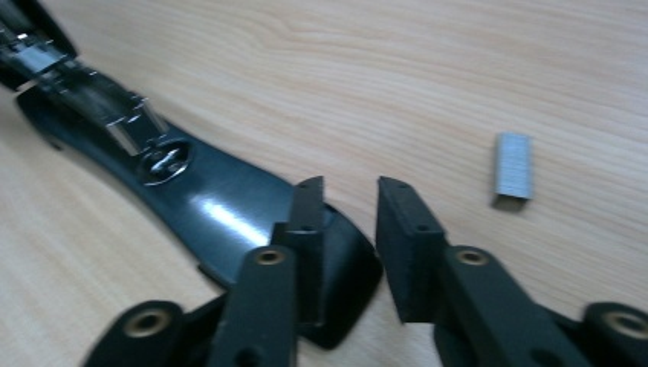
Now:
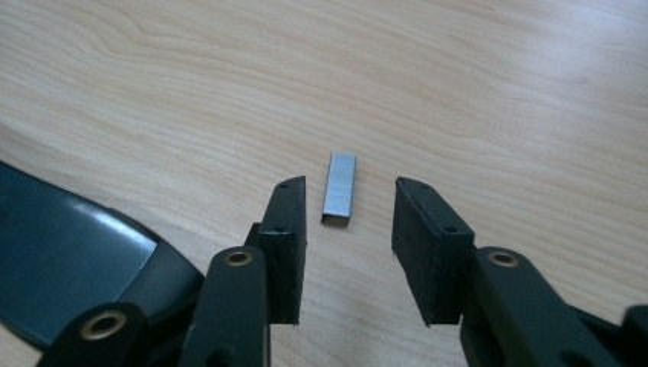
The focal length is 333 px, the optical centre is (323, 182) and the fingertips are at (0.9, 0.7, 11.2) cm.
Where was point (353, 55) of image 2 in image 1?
[506, 38]
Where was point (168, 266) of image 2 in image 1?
[342, 233]
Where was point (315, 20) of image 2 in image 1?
[459, 8]
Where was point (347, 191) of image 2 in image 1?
[520, 175]
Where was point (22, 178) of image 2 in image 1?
[212, 151]
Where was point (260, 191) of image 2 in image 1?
[418, 171]
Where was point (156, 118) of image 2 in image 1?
[310, 102]
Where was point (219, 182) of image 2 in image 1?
[375, 161]
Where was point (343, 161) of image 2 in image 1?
[512, 144]
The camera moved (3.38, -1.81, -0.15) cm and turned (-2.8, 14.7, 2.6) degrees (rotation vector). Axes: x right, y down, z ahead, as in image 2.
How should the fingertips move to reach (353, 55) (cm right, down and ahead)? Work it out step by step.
Match in image 1: (506, 38)
Lens distortion: small
With the camera's turn undone = (506, 38) rotated by (2.8, -14.7, -2.6) degrees = (403, 27)
Disparity in x = 403 - 353 = 50 px
Pixels from centre = 403 - 323 = 80 px
Depth = (focal length * move right - pixels from centre * move ahead) / disparity = (333 * 3.38 - 80 * (-0.15)) / 50 = (1125.54 - (-12)) / 50 = 1137.54 / 50 = 22.8 cm
Right of the camera = (x - centre x) * depth / focal length = (353 - 323) * 22.8 / 333 = 2.1 cm
Down from the camera = (y - centre y) * depth / focal length = (55 - 182) * 22.8 / 333 = -8.7 cm
From the fingertips = (right, down, depth) - fingertips = (2.1, -8.7, 22.8) - (0.9, 0.7, 11.2) = (1.2, -9.4, 11.6) cm
Would closing now pinch that exact spot? no
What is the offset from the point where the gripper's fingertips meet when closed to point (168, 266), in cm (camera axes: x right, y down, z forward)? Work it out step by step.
Match in image 1: (342, 233)
Lens distortion: small
With the camera's turn undone = (342, 233) rotated by (2.8, -14.7, -2.6) degrees = (258, 218)
Disparity in x = 258 - 168 = 90 px
Pixels from centre = 258 - 323 = -65 px
Depth = (focal length * move right - pixels from centre * move ahead) / disparity = (333 * 3.38 - (-65) * (-0.15)) / 90 = (1125.54 - 9.75) / 90 = 1115.79 / 90 = 12.4 cm
Right of the camera = (x - centre x) * depth / focal length = (168 - 323) * 12.4 / 333 = -5.8 cm
Down from the camera = (y - centre y) * depth / focal length = (266 - 182) * 12.4 / 333 = 3.1 cm
From the fingertips = (right, down, depth) - fingertips = (-5.8, 3.1, 12.4) - (0.9, 0.7, 11.2) = (-6.7, 2.4, 1.2) cm
Would closing now pinch that exact spot? no
